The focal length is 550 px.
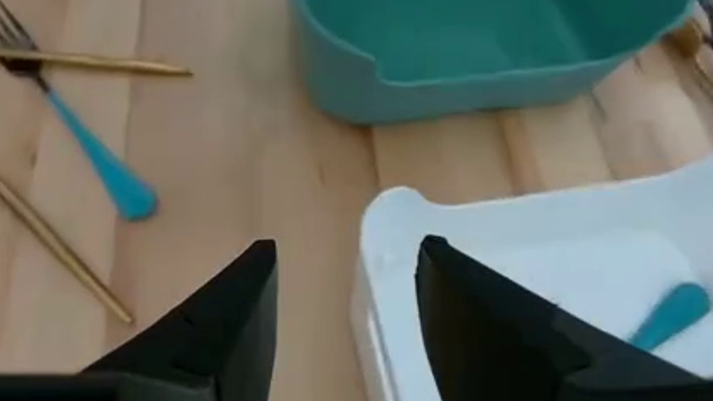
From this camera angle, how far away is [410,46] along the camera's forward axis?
0.35 m

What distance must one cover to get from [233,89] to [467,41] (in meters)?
0.15

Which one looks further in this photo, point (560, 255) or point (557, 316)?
point (560, 255)

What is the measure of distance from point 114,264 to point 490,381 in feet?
0.74

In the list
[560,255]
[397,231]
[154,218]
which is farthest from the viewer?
[560,255]

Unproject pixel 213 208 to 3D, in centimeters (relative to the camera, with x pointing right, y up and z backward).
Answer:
(-7.4, -0.4, -28.0)

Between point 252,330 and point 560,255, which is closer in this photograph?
point 252,330

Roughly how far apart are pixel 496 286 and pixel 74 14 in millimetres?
334

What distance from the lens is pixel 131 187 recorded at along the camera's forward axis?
0.901 feet

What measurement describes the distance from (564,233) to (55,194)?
0.850 feet

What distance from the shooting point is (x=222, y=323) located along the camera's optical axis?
6.9 centimetres

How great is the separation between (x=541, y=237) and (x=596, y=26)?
6.09 inches

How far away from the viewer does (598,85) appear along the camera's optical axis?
1.169 ft

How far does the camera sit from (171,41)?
323mm

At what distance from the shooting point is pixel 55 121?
288 mm

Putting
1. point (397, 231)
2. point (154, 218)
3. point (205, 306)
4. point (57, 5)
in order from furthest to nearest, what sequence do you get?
point (57, 5) > point (154, 218) > point (397, 231) > point (205, 306)

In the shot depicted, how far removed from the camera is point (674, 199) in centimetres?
27.8

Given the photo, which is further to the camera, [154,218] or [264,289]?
[154,218]

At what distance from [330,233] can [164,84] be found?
0.435 feet

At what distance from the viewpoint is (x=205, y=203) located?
28.1 cm

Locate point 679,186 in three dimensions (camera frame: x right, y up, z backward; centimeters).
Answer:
(14.7, 0.7, -26.6)

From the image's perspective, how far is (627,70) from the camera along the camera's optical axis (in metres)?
0.37

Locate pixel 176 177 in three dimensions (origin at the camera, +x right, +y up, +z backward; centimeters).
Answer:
(-9.6, 1.2, -28.4)
